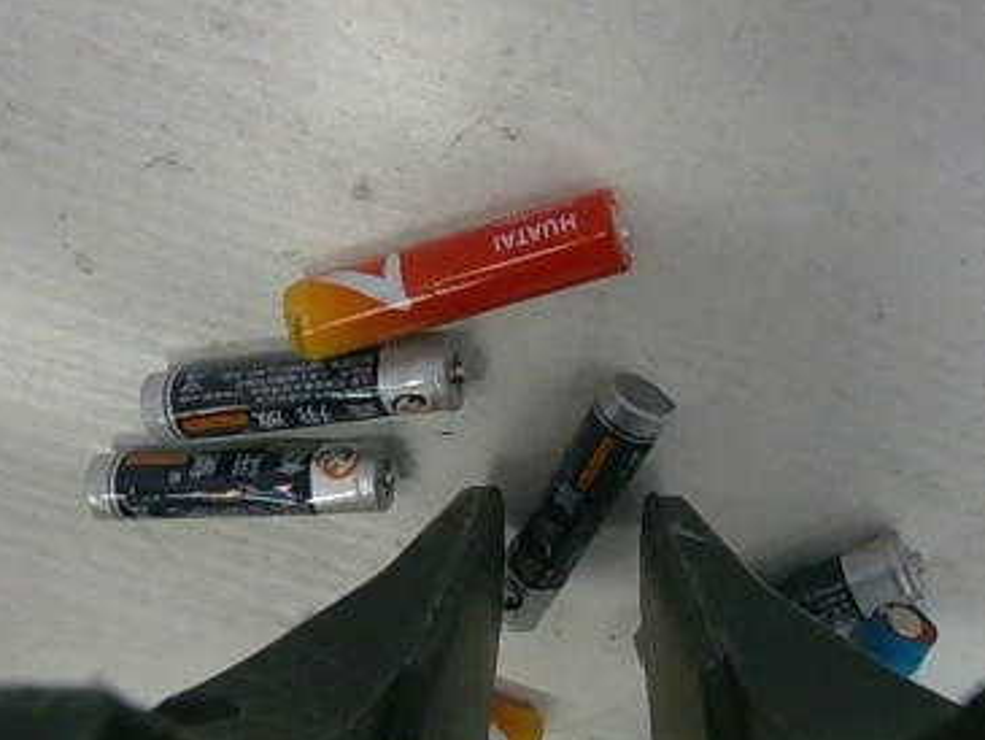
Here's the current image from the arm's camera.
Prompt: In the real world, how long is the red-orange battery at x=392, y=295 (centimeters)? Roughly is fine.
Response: 4

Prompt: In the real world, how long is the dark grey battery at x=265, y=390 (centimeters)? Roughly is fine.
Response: 4

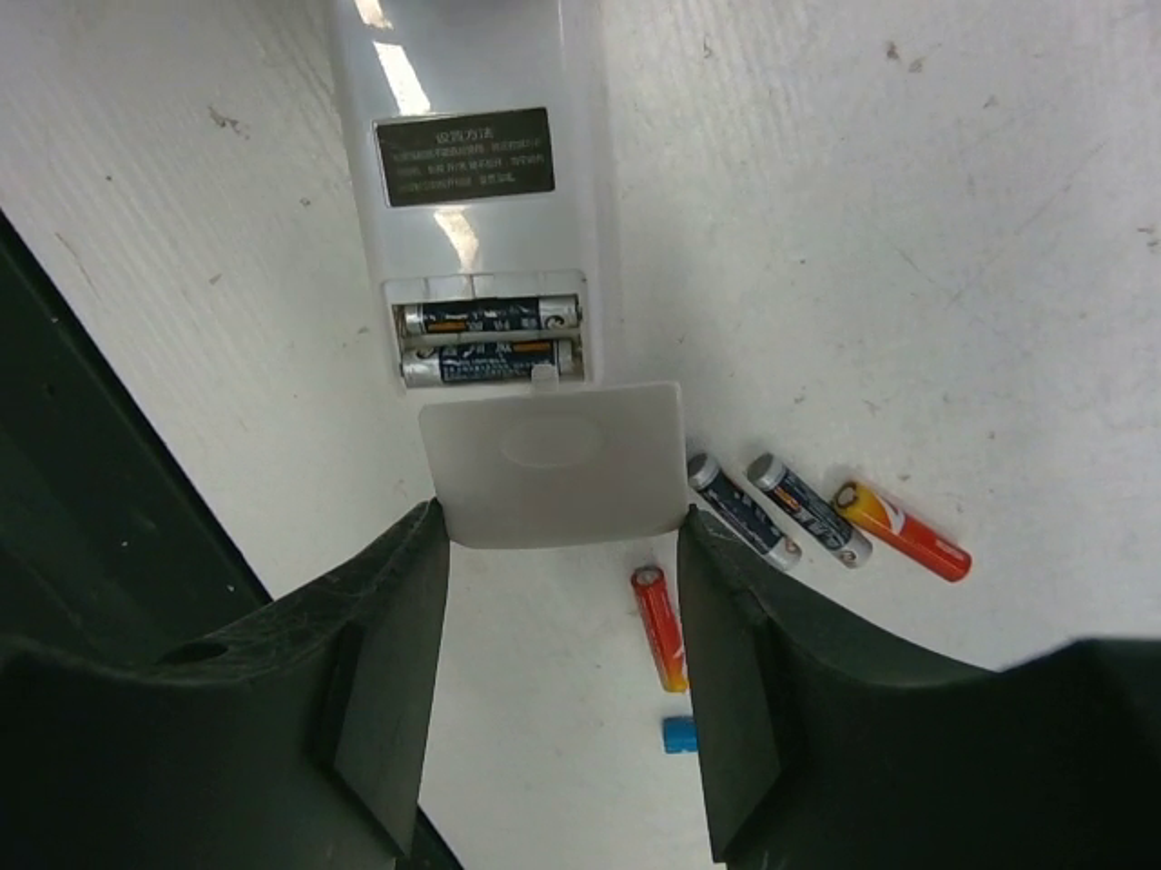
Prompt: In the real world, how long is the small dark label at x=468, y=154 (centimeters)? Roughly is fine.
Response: 4

